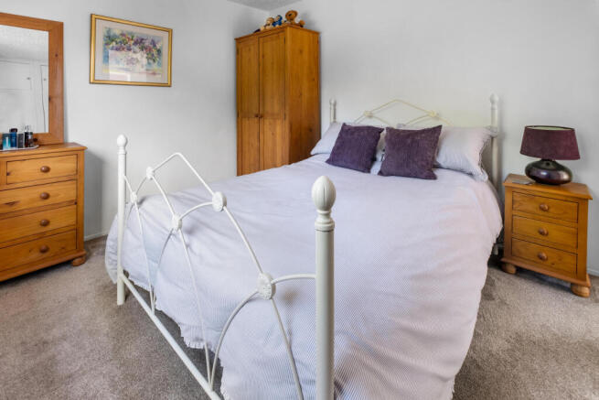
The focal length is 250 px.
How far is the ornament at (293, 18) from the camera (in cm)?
270.0
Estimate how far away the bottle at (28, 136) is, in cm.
192.0
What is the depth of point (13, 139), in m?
1.88
